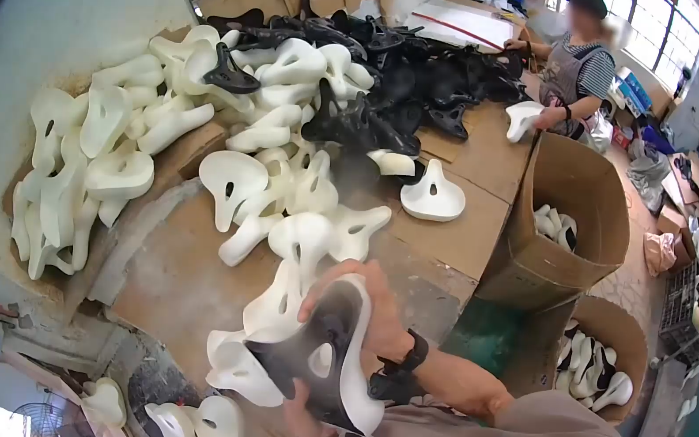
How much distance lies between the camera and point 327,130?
102.7 cm

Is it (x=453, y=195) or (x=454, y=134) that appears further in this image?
(x=454, y=134)

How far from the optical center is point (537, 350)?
0.893 m

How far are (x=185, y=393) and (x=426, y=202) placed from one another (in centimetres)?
108.4

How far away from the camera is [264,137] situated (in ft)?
2.712

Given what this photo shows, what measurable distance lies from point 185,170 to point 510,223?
1.179m

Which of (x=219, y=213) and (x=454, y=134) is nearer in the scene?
(x=219, y=213)

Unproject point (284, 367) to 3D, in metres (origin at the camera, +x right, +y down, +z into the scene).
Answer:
(-0.096, 0.217, 0.347)

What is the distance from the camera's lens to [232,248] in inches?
28.23

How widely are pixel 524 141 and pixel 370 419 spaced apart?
1.292 meters

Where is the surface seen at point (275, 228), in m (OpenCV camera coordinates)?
(-0.234, 0.030, 0.844)

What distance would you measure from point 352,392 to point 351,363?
0.133 ft

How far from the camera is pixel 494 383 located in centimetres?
31.3

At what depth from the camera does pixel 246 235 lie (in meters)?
0.717

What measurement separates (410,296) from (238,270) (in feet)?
1.824

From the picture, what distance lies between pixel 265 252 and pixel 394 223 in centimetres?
44.5

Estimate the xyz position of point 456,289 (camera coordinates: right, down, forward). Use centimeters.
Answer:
(33.8, 22.1, 79.0)

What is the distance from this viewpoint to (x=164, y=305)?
29.37 inches

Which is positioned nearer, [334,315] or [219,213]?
[334,315]

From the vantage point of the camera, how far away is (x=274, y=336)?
349 mm

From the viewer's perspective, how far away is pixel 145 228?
653 mm

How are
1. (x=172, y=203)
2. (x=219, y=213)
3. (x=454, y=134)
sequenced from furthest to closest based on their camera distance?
(x=454, y=134) → (x=219, y=213) → (x=172, y=203)

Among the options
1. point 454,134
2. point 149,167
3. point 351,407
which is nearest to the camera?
point 351,407
